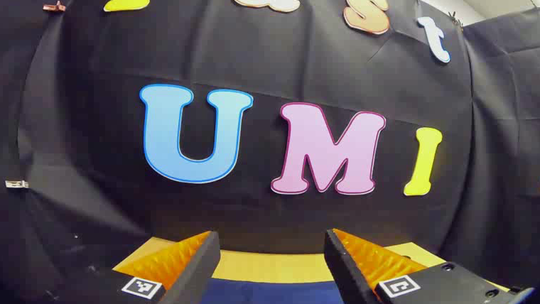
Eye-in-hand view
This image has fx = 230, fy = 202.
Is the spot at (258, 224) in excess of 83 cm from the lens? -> No.
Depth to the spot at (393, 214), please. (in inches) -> Its depth is about 26.6 in.
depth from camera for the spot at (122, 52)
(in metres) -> It's about 0.525 m away.
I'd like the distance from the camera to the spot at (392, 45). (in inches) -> The camera is 23.1 in from the spot at (392, 45).
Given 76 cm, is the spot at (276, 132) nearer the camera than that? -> Yes.
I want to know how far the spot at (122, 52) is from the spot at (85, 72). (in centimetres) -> About 17.1 cm.
